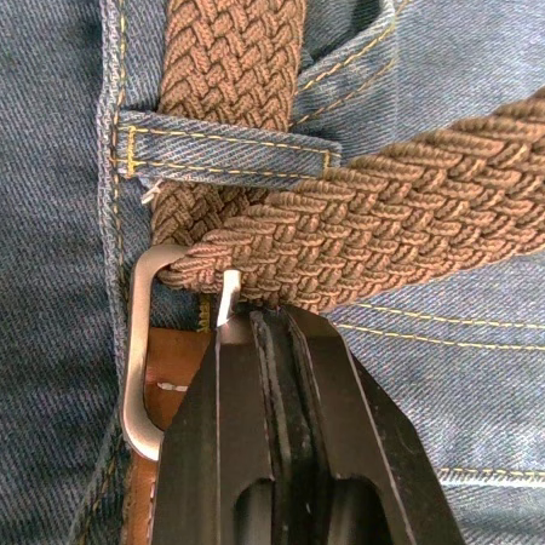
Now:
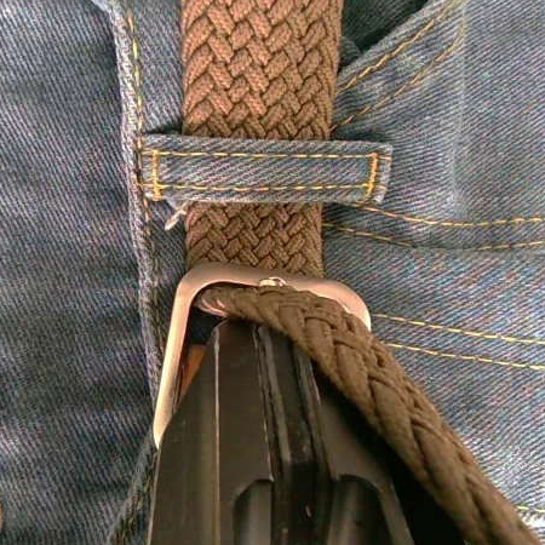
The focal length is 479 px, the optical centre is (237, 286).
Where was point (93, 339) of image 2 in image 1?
[59, 316]
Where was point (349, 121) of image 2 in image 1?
[305, 120]
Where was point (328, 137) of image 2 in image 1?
[288, 131]
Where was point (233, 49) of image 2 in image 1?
[214, 35]
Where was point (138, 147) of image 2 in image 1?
[114, 122]
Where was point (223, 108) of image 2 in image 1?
[200, 90]
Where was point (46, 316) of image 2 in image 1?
[8, 292]
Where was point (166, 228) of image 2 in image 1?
[141, 203]
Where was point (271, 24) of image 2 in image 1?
[249, 19]
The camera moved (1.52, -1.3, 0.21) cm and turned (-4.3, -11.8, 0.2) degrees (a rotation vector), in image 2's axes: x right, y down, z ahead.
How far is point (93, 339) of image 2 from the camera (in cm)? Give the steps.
Match in image 1: (59, 316)
Lens distortion: small
Corrected for the turn = (59, 316) rotated by (4.3, 11.8, -0.2) degrees = (165, 280)
Shift in x = 165 - 93 = 72 px
Pixels from centre = 165 - 237 = -72 px
Depth = (focal length * move right - pixels from centre * move ahead) / shift = (479 * 1.52 - (-72) * 0.21) / 72 = (728.08 - (-15.12)) / 72 = 743.2 / 72 = 10.3 cm
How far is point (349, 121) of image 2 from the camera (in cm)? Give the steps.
Match in image 1: (305, 120)
Lens distortion: small
Corrected for the turn = (305, 120) rotated by (4.3, 11.8, -0.2) degrees = (413, 68)
Shift in x = 413 - 349 = 64 px
Pixels from centre = 413 - 237 = 176 px
Depth = (focal length * move right - pixels from centre * move ahead) / shift = (479 * 1.52 - 176 * 0.21) / 64 = (728.08 - 36.96) / 64 = 691.12 / 64 = 10.8 cm
